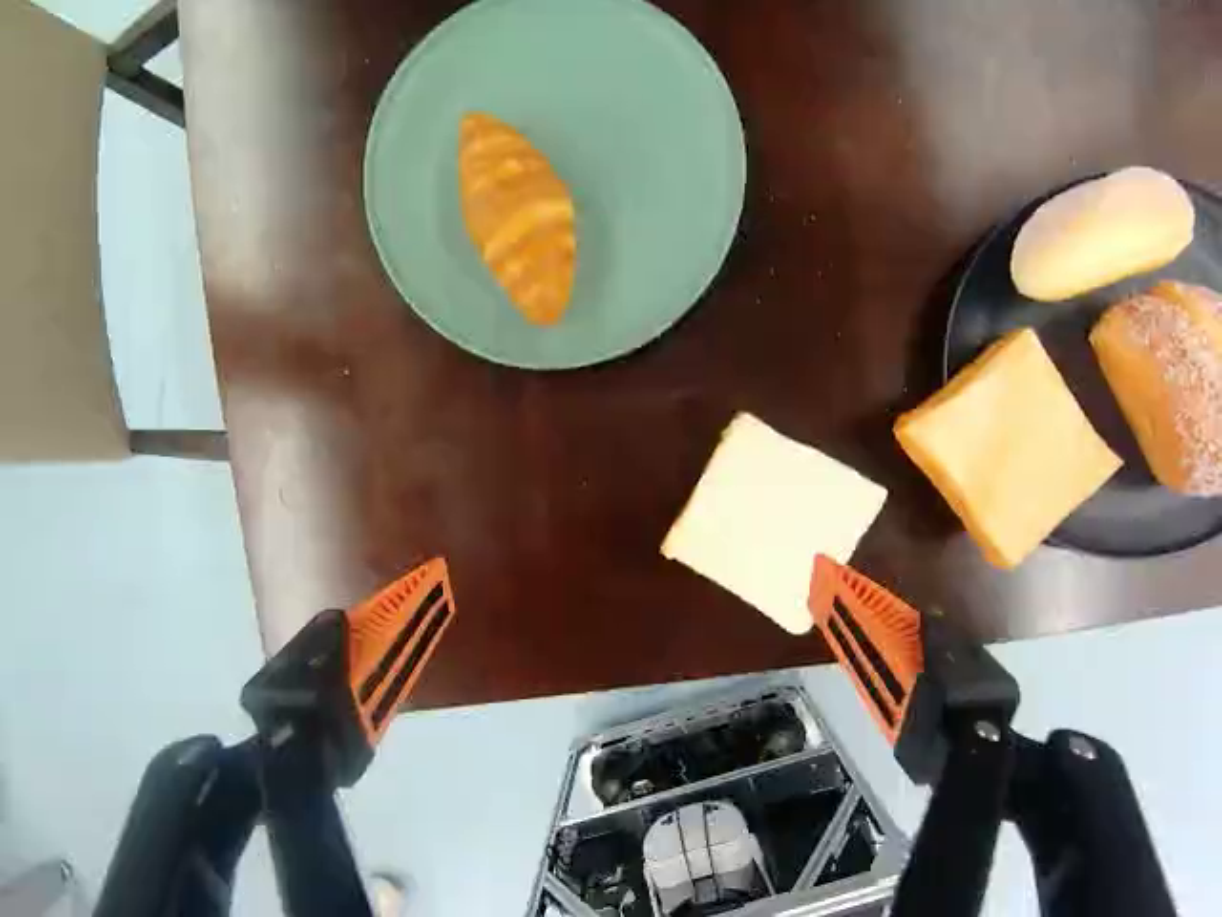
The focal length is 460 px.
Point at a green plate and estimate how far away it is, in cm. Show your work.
Location: (659, 247)
Edge pixels: (363, 185), (745, 185)
Span in the image = 745 - 363 = 382 px
Real span ≈ 25.5 cm
Depth = focal length · real span / span in the image = 460 · 25.5 / 382 = 30.7 cm
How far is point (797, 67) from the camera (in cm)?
30.0
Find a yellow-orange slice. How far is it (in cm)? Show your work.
Location: (1009, 444)
Edge pixels: (955, 374), (1064, 517)
Span in the image = √((1064 - 955)² + (517 - 374)²) = 180 px
Real span ≈ 11.1 cm
Depth = focal length · real span / span in the image = 460 · 11.1 / 180 = 28.4 cm
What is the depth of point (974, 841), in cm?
8.3
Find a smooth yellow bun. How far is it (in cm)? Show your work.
Location: (1100, 235)
Edge pixels: (1082, 185), (1116, 282)
Span in the image = √((1116 - 1082)² + (282 - 185)²) = 103 px
Real span ≈ 5.9 cm
Depth = focal length · real span / span in the image = 460 · 5.9 / 103 = 26.3 cm
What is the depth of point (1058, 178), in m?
0.295
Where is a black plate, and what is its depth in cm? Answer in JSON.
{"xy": [1125, 516], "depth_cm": 29.7}
